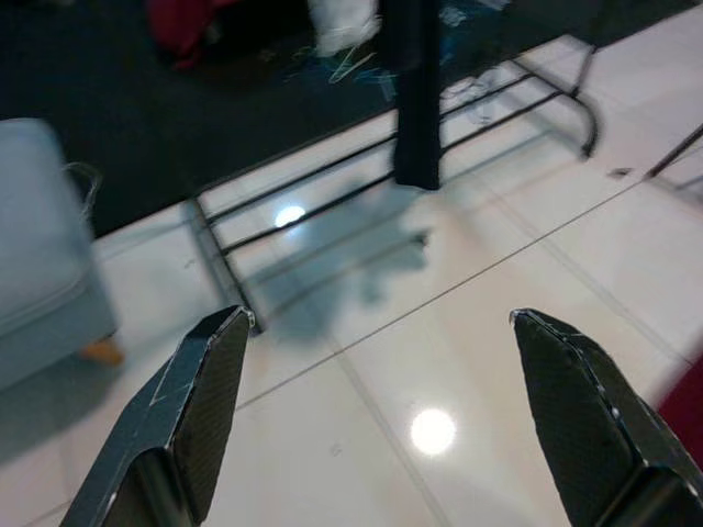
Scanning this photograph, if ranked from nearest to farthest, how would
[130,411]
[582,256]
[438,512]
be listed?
[130,411]
[438,512]
[582,256]

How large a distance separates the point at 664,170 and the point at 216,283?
1169 mm

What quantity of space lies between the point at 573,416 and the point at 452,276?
92.8 cm

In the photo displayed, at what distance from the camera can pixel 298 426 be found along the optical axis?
0.825m

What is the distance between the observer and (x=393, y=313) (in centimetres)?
94.7

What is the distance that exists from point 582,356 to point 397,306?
0.878m

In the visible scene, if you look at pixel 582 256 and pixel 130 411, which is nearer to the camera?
pixel 130 411

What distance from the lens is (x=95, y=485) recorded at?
0.061 metres

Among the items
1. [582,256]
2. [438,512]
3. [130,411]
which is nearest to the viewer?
[130,411]

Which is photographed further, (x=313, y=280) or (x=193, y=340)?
(x=313, y=280)

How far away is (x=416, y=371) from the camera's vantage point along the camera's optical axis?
2.843 ft

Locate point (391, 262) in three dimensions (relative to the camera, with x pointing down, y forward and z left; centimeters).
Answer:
(0.3, 103.0, -8.8)

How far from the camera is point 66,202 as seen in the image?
2.661 ft

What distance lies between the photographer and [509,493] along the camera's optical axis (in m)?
0.728

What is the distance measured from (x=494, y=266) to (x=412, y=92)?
443mm

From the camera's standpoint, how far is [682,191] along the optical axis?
1093mm

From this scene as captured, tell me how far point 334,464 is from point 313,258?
0.466m

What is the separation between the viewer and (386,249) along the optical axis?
1.057 meters

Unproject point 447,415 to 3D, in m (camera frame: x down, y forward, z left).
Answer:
(0.284, 0.813, -0.173)

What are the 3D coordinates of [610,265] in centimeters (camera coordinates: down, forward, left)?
(0.8, 97.6, -56.9)

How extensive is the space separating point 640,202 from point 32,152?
1.359 meters

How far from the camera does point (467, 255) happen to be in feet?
3.371
